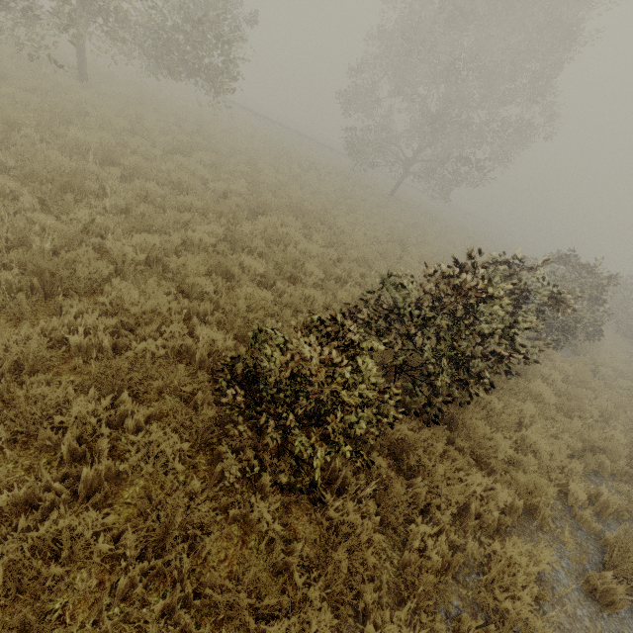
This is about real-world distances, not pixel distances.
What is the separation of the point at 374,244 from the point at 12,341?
12.5 meters

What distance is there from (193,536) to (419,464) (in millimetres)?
3133

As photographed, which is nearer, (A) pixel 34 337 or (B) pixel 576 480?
(A) pixel 34 337

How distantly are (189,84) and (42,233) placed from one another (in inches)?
1263

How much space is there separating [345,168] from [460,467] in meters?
30.3

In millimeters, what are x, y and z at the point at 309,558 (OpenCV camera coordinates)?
(-80, 2592, 3393)

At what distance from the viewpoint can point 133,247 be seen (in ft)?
18.9

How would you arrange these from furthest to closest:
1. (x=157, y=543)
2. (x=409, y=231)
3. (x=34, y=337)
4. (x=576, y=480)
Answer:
(x=409, y=231), (x=576, y=480), (x=34, y=337), (x=157, y=543)

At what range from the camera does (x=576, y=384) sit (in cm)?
1061

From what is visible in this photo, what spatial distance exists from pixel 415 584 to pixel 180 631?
222 centimetres

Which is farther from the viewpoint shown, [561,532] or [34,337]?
[561,532]

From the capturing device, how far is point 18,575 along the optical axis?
237cm

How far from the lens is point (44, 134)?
8.49m

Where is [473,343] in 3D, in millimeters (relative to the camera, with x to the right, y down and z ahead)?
(2405, 417, 4855)

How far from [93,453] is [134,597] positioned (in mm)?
1361

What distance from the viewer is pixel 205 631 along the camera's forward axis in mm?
2578

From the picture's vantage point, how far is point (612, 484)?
6922 millimetres

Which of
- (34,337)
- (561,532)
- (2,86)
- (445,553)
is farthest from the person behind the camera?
(2,86)

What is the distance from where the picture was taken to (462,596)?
3.71 m

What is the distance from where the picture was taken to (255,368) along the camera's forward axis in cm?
396

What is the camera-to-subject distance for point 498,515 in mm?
4715

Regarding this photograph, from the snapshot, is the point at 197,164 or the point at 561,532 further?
the point at 197,164

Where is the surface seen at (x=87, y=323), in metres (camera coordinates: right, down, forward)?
(-3.01, 0.10, 4.16)
